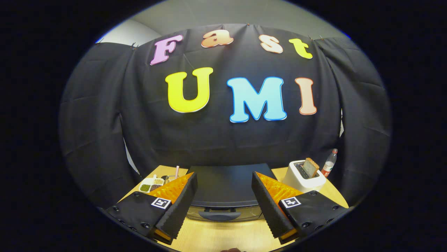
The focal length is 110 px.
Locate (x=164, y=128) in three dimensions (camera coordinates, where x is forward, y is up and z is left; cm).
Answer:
(68.9, -0.3, 43.1)

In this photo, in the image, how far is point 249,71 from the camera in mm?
614

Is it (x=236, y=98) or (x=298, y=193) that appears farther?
(x=236, y=98)

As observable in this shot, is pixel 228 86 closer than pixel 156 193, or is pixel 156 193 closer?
pixel 156 193

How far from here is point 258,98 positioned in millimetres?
650

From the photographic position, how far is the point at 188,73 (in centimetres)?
62.5

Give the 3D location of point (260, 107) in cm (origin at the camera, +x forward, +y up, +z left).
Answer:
(65.9, 14.2, -20.8)

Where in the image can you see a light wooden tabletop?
[223, 234]

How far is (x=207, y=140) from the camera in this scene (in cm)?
70.6

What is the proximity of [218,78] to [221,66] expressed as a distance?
9.9 centimetres

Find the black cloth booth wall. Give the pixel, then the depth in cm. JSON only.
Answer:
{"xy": [223, 136], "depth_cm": 70.2}

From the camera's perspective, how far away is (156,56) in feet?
1.911

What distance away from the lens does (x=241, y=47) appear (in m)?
0.573

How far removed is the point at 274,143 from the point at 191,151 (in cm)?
56.9

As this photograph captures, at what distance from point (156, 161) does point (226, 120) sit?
26.62 inches

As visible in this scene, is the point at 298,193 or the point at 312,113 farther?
the point at 312,113

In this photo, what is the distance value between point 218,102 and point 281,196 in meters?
0.644

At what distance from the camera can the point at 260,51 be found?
1.885 feet

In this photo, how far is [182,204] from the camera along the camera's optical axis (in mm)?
74
